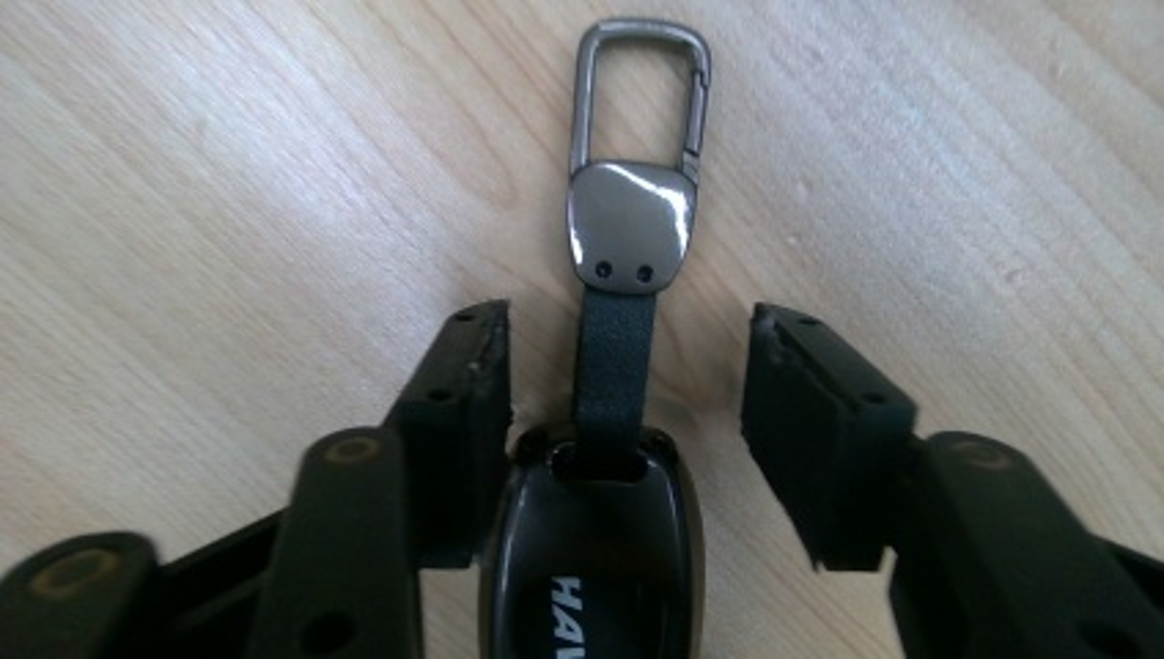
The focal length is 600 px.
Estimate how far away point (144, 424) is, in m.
0.12
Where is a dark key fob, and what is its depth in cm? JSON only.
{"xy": [591, 567], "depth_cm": 8.5}
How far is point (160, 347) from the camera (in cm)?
11.1
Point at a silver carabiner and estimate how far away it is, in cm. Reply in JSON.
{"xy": [632, 199], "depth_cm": 8.1}
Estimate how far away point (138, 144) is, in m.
0.10
